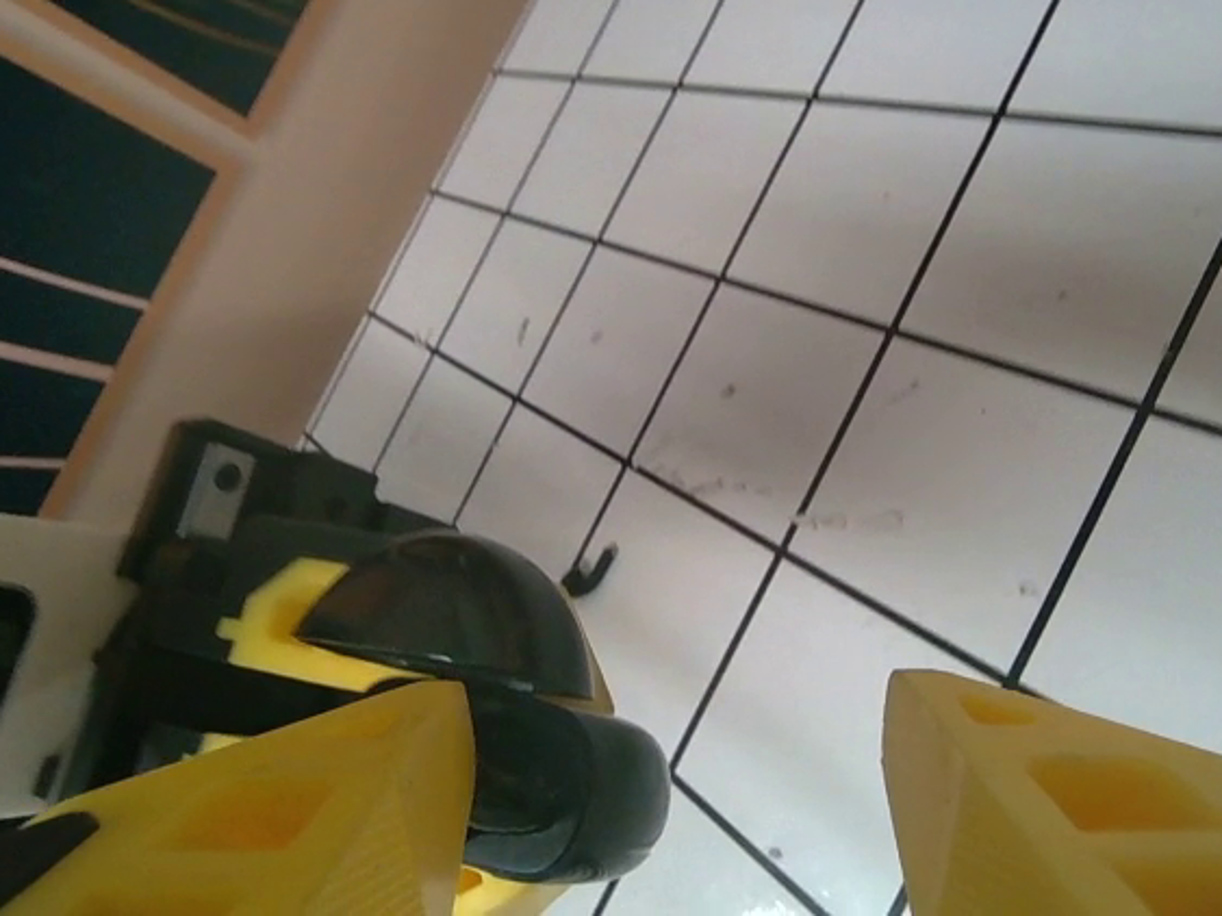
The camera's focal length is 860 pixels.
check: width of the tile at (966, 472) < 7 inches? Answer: Yes
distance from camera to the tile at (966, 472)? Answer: Roughly 12.2 inches
